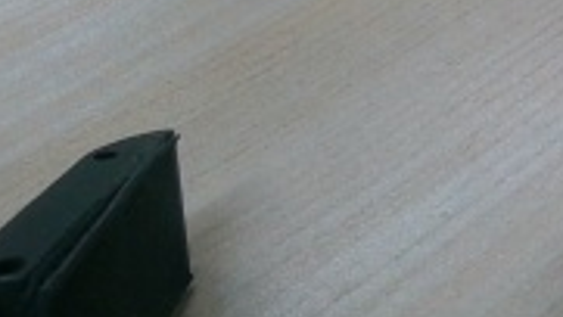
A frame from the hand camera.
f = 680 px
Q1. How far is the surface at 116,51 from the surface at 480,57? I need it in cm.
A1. 6.9 centimetres or so.

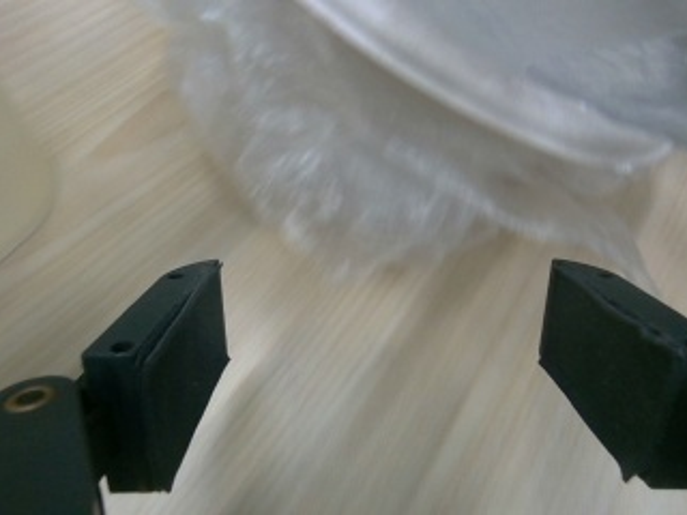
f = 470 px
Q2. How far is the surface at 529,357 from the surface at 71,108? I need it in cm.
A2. 18.5 centimetres or so.

